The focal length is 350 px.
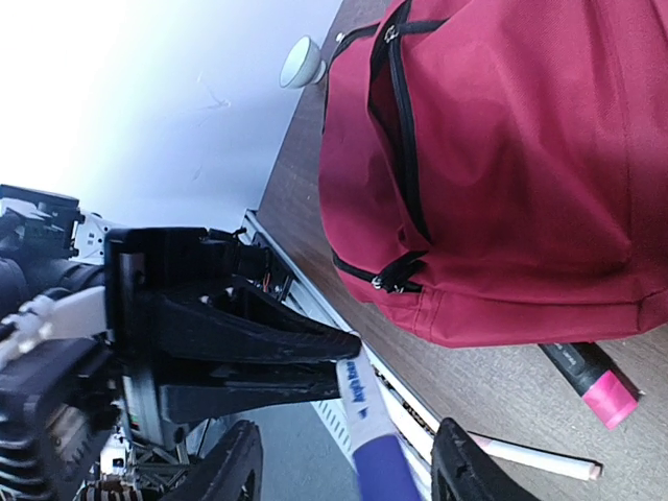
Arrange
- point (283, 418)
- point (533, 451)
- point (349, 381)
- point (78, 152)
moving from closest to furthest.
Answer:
point (349, 381) → point (533, 451) → point (283, 418) → point (78, 152)

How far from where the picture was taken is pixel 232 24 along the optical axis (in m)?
0.608

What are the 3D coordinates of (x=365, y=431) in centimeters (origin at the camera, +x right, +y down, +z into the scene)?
(0.7, 4.5, 8.0)

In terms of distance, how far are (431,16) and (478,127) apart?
0.344ft

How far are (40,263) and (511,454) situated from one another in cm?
34.7

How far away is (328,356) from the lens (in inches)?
5.02

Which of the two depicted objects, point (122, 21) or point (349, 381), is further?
point (122, 21)

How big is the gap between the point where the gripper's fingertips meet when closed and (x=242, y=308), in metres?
0.081

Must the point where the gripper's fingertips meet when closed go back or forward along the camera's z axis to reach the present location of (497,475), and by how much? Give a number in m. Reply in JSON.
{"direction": "back", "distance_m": 0.033}

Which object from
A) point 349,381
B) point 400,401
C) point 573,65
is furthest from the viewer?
point 400,401

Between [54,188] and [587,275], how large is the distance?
87.0 centimetres

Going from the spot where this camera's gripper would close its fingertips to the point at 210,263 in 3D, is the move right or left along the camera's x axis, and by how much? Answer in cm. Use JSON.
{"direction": "left", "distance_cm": 6.3}

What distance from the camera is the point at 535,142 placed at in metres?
0.165

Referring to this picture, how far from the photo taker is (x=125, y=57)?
541 millimetres

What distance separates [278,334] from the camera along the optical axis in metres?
0.124

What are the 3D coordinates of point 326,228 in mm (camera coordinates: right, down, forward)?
(-14, -22, 394)

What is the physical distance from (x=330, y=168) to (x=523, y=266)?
25.4 cm

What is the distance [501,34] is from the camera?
0.543 feet

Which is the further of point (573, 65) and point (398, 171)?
point (398, 171)

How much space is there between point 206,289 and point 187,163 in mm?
648

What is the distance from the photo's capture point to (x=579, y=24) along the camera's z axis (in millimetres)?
147

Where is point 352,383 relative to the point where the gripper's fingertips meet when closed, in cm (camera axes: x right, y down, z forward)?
(0.3, -1.1, 1.6)

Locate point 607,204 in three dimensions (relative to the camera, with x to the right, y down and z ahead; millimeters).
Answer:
(148, -24, 154)

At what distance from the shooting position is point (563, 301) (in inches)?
7.23

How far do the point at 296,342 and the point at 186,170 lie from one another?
2.268 ft

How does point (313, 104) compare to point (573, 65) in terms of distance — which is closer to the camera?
point (573, 65)

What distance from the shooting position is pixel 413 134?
0.215 meters
